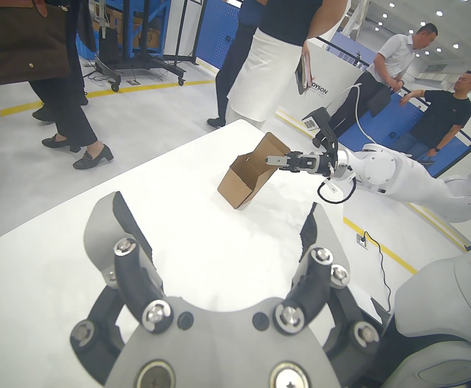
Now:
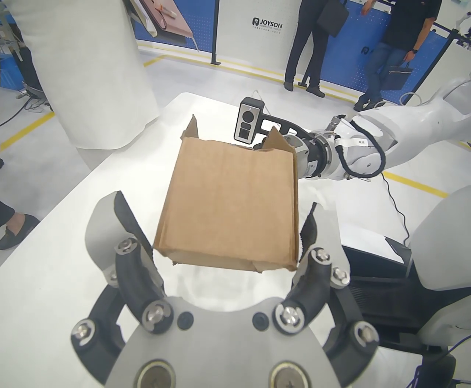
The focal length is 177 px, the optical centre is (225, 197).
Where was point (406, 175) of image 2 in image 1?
[401, 255]
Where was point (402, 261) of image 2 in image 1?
[380, 322]
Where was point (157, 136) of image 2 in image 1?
[218, 145]
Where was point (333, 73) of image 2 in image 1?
[358, 145]
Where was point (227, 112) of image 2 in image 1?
hidden
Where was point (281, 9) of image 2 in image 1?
[331, 79]
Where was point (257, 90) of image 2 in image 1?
[288, 136]
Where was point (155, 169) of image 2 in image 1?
[214, 168]
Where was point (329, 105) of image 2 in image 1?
hidden
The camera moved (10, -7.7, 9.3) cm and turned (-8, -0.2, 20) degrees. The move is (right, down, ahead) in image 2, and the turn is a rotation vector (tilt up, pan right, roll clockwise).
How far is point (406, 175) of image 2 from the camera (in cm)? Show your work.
In image 1: (401, 255)
Lens distortion: too large to triangulate
Depth ≈ 161.7 cm
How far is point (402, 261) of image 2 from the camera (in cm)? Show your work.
In image 1: (380, 322)
Lens distortion: too large to triangulate
Depth ≈ 63.8 cm
